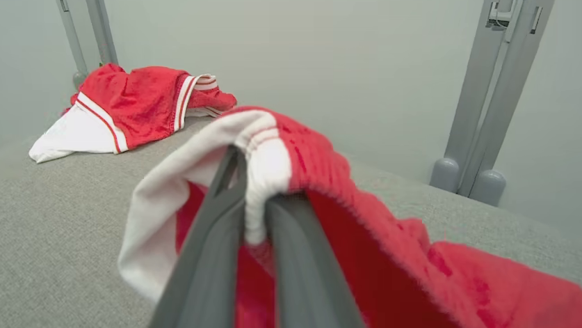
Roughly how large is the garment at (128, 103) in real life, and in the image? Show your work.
True span ~ 24.9 cm
Opposite edges: (46, 131), (212, 75)
Apparent span = sqrt((212 - 46)**2 + (131 - 75)**2) = 175 px
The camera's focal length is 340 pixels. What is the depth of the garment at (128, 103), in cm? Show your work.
Depth = focal length * true span / apparent span = 340 * 24.9 / 175 = 48.4 cm
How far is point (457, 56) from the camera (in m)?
0.522
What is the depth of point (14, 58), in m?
0.901
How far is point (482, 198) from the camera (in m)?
0.571
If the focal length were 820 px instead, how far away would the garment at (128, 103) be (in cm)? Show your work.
Depth = focal length * true span / apparent span = 820 * 24.9 / 175 = 116.7 cm
